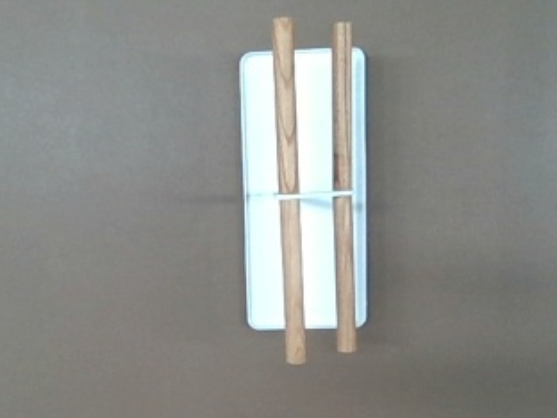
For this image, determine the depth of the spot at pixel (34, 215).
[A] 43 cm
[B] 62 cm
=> B
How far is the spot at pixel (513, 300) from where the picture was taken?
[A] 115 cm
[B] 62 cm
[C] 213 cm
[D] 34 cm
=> B
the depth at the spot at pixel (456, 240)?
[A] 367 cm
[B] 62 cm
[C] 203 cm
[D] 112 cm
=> B
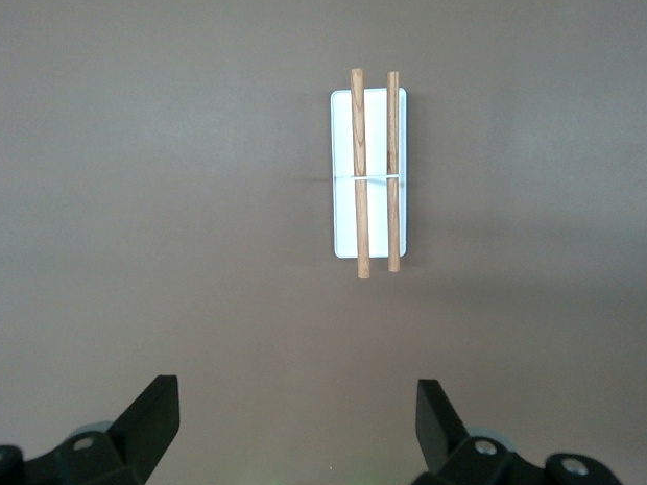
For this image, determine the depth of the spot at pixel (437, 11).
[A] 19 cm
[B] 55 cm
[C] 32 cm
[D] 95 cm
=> B
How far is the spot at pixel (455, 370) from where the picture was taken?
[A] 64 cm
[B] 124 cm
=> A
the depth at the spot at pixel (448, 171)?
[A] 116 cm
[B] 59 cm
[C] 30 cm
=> B
